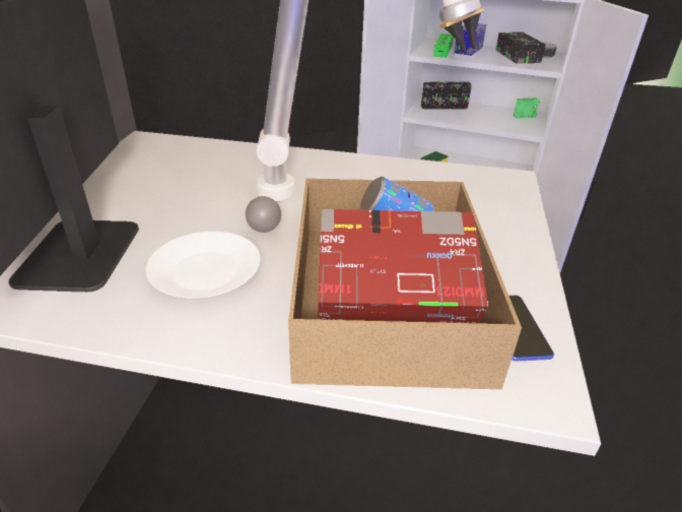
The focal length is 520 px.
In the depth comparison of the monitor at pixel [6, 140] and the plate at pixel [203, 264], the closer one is the monitor.
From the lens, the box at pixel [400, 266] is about 71.5 cm away.
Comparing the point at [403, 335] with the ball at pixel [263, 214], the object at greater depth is the ball at pixel [263, 214].
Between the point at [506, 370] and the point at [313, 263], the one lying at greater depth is the point at [313, 263].
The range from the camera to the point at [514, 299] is 89.5 cm.
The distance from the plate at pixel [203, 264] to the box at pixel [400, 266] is 41.3 cm.
